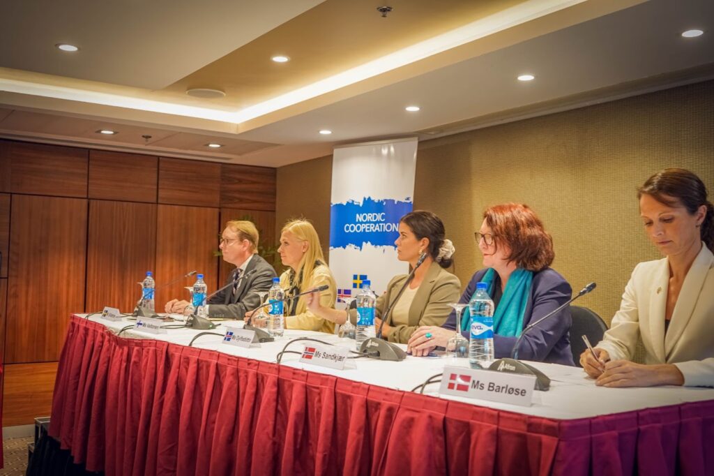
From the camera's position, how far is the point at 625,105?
432 centimetres

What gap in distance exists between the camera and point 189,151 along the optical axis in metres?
7.01

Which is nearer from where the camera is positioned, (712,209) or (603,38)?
(712,209)

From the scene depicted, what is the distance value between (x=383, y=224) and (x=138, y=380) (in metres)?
3.05

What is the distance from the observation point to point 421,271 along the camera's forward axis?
351cm

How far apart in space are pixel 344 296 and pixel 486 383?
4429 millimetres

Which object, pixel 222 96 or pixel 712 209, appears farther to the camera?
pixel 222 96

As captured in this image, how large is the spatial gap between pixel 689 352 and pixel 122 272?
19.2 feet

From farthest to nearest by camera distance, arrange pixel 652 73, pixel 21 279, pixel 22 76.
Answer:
pixel 21 279
pixel 22 76
pixel 652 73

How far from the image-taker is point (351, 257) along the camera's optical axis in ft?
19.0

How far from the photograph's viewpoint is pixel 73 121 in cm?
550

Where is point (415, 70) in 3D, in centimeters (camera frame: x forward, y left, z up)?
(395, -35, 100)

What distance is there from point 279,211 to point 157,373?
5.13m

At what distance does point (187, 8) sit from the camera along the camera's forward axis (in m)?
3.17

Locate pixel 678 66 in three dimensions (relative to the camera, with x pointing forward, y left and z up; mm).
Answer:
(3711, -1815, 965)

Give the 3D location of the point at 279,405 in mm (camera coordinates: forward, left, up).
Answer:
(2055, 241, -524)

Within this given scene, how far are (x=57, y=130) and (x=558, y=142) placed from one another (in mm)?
4296

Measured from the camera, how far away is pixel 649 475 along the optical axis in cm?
139

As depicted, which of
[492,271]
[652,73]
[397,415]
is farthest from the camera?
[652,73]

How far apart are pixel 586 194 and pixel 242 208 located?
13.8ft

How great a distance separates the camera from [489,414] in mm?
1414

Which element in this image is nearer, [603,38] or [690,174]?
[690,174]

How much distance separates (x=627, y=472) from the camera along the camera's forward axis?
4.53 feet
